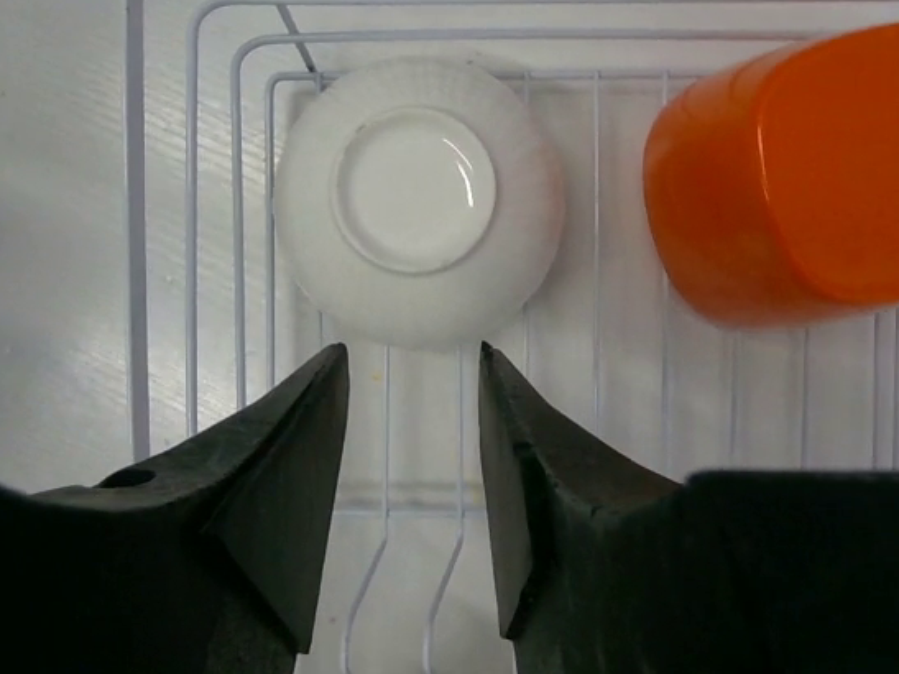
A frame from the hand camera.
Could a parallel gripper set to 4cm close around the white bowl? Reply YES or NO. NO
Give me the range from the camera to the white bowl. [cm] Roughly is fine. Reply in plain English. Looks like 21cm.
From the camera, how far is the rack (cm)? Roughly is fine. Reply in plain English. 19cm or so.
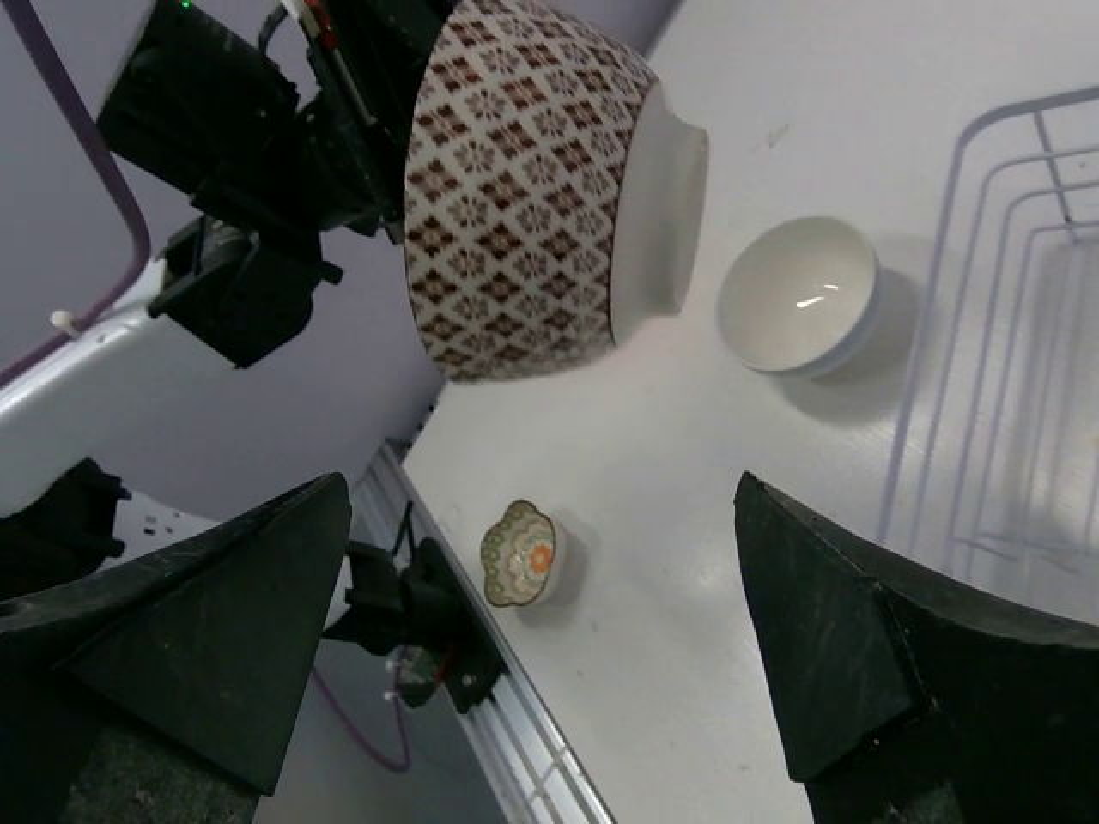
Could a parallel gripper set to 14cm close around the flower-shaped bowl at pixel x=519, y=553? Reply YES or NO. YES
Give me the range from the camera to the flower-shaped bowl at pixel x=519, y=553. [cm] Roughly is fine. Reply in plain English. Looks like 65cm.
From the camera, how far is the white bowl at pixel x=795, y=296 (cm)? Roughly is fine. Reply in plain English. 51cm or so.
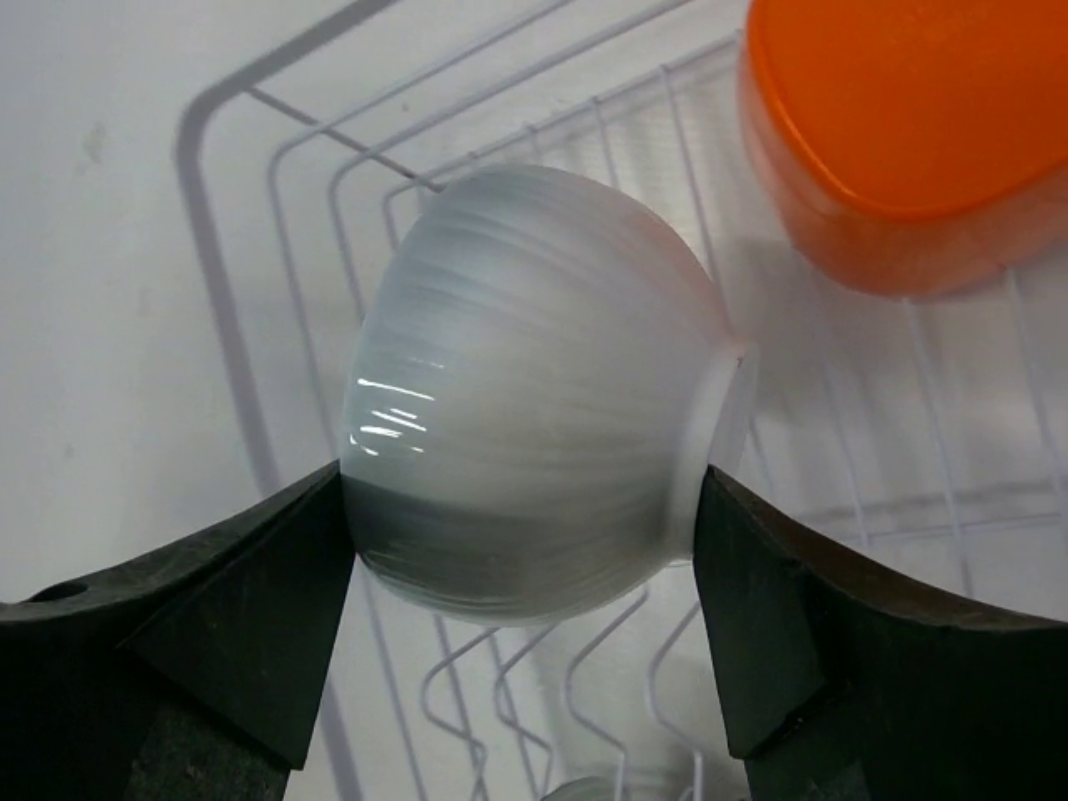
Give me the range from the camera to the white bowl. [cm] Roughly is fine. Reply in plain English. Looks like 12cm.
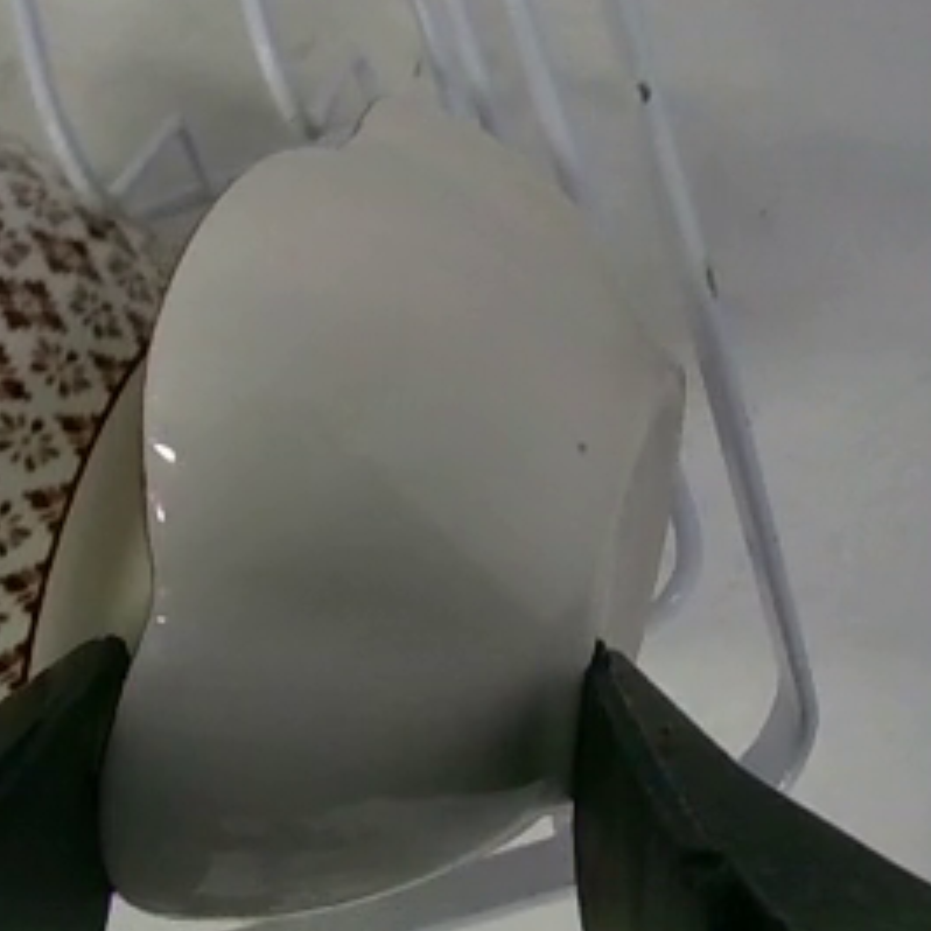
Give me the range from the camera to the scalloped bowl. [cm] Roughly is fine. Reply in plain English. Looks like 12cm.
